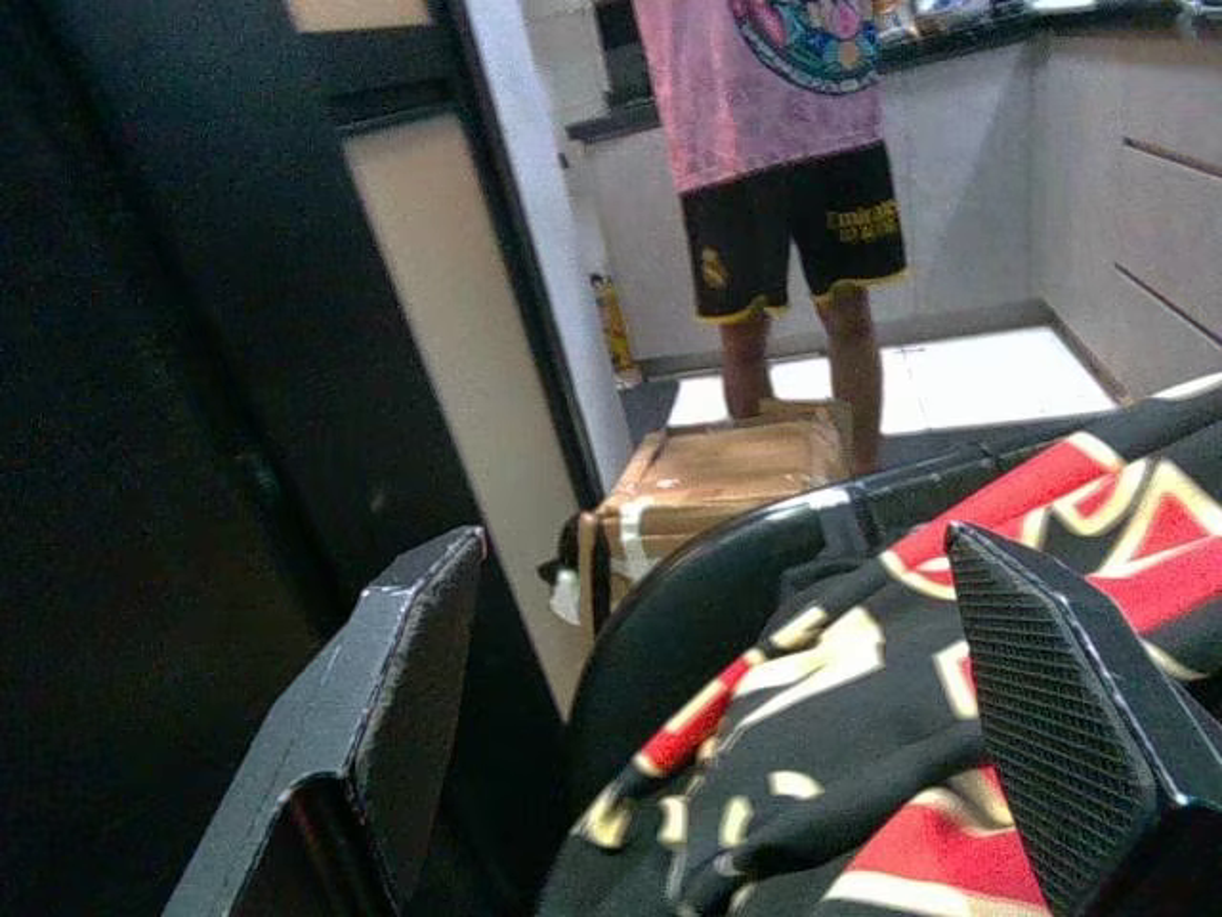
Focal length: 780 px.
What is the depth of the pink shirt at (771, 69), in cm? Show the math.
Physical size ~ 32.5 cm
Endpoints: (655, 97), (874, 46)
Size in the image = sqrt((874 - 655)**2 + (97 - 46)**2) = 225 px
Distance from the camera = focal length * physical size / size in the image = 780 * 32.5 / 225 = 112.7 cm
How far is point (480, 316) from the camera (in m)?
0.952
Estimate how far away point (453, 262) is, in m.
0.914
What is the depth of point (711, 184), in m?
1.189
